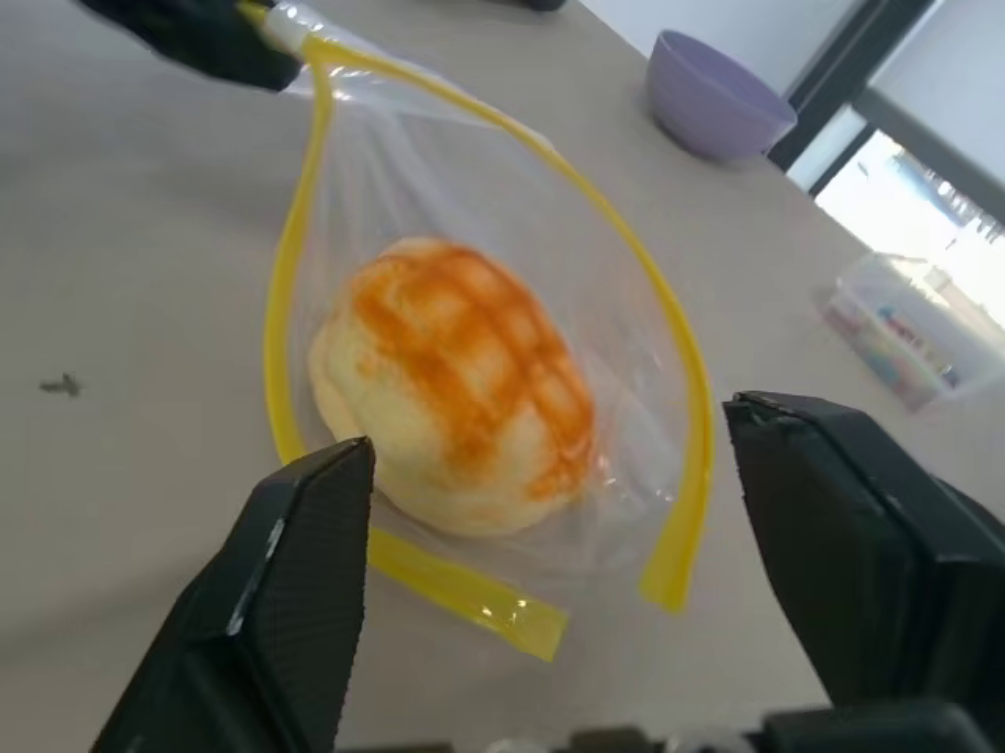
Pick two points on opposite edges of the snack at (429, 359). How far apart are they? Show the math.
Real span: about 8.4 cm
Edges: (357, 274), (556, 509)
Span in the image = sqrt((556 - 357)^2 + (509 - 274)^2) = 308 px
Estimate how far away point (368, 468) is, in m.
0.108
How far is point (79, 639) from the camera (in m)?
0.119
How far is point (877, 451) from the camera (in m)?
0.068
